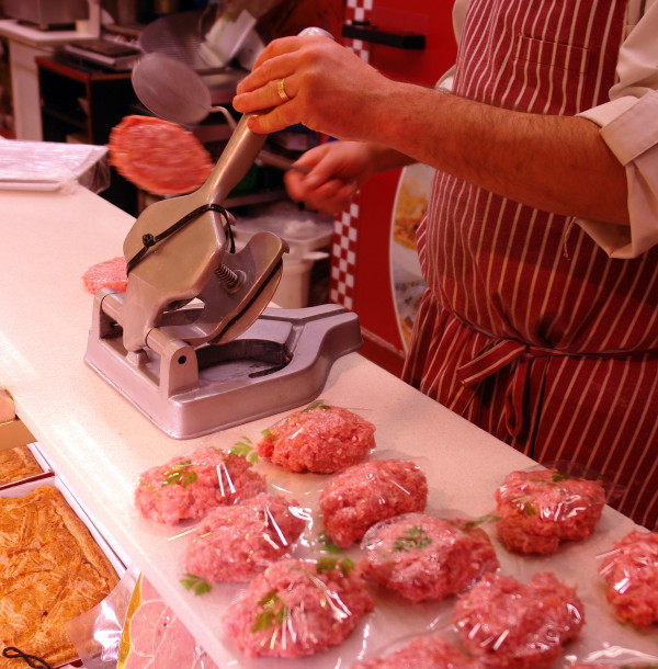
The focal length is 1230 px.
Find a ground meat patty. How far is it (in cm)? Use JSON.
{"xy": [297, 609], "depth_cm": 92.9}
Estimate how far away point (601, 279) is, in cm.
131.2
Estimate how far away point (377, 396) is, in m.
1.279
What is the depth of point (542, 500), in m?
1.040
